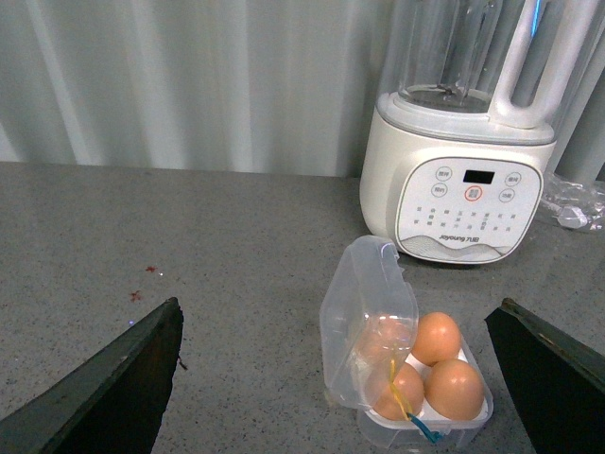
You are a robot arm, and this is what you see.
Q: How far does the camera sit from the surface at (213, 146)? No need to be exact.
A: 27 inches, roughly.
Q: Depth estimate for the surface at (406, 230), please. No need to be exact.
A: The camera is 17 inches from the surface at (406, 230).
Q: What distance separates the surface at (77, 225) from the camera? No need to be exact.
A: 20 inches or so.
